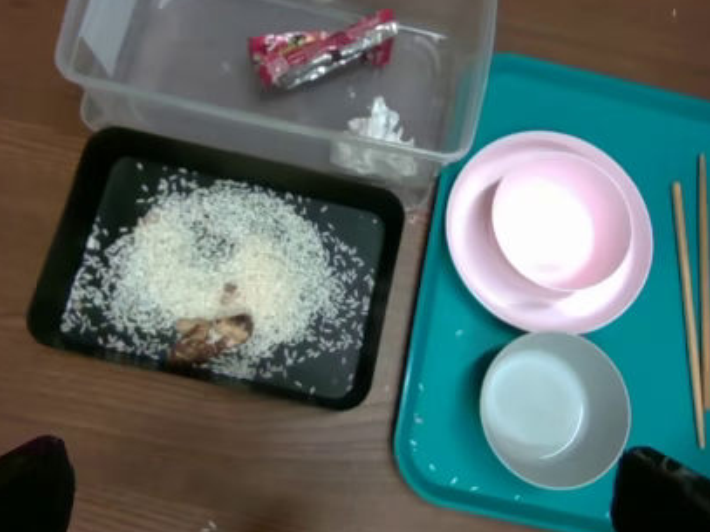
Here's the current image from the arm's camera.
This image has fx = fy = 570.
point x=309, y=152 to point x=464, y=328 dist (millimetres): 200
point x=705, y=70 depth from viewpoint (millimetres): 579
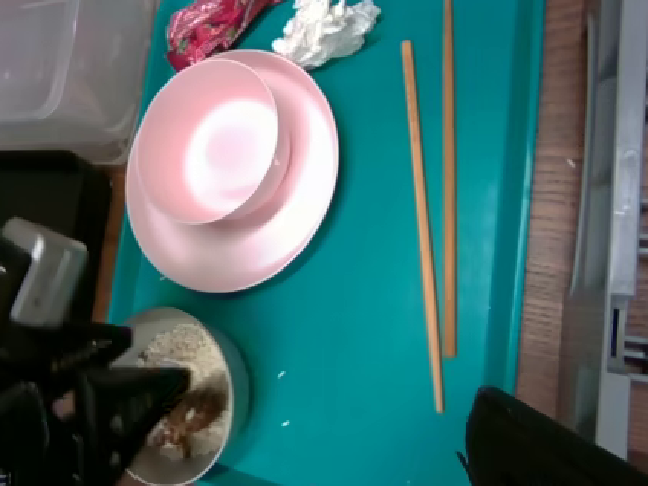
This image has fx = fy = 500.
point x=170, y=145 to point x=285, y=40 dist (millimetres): 118
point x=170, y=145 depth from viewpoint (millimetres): 375
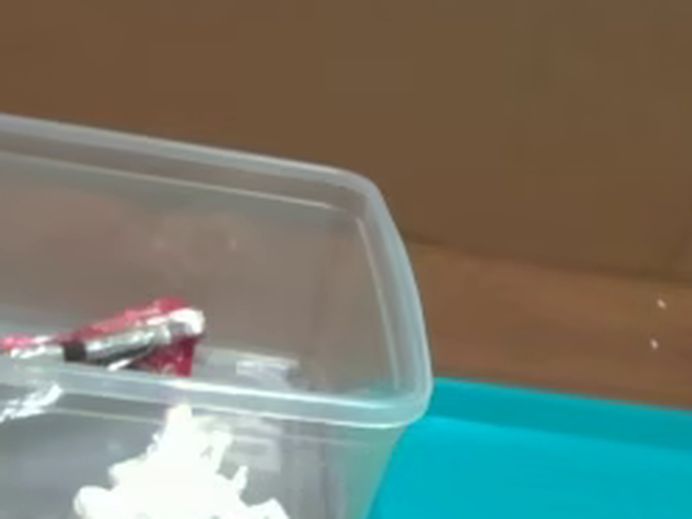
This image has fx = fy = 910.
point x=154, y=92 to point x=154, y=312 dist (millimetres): 240
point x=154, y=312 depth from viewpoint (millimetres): 389
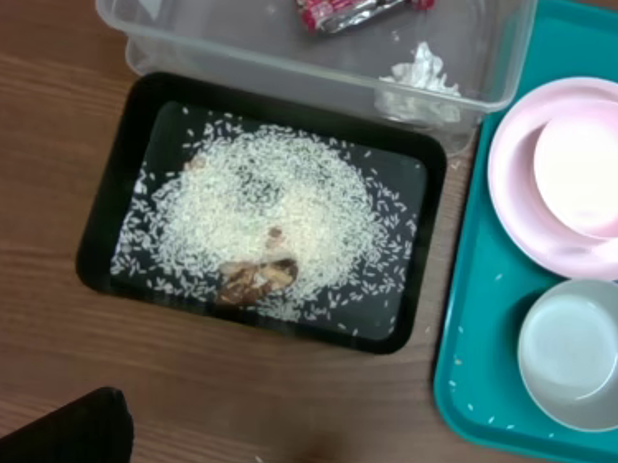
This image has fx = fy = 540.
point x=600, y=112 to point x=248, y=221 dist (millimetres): 319
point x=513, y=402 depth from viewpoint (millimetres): 437
